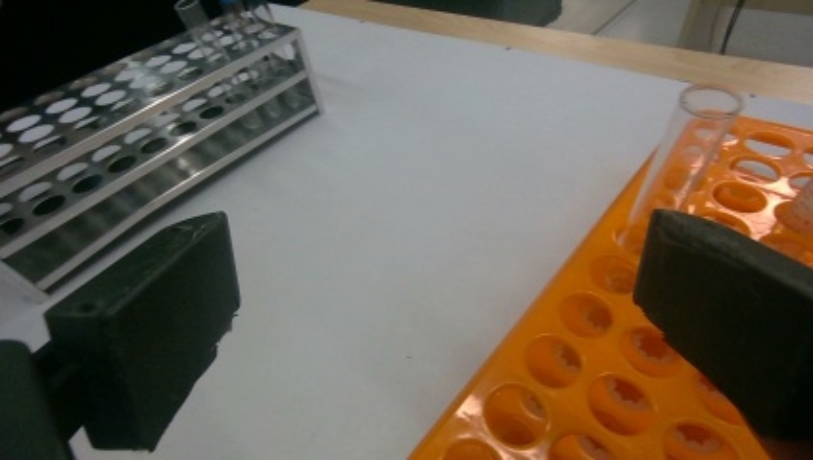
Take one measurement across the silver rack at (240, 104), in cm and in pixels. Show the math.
Physical size ~ 10.6 cm
Edges: (96, 74), (177, 194)
Apparent size = sqrt((177 - 96)**2 + (194 - 74)**2) = 145 px
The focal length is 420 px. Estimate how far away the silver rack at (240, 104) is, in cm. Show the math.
Distance from the camera = focal length * physical size / apparent size = 420 * 10.6 / 145 = 30.7 cm
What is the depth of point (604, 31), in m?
1.843
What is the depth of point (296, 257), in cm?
25.1
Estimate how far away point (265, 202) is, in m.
0.291
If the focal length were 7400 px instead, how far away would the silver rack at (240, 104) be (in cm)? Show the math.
Distance from the camera = focal length * physical size / apparent size = 7400 * 10.6 / 145 = 541.0 cm
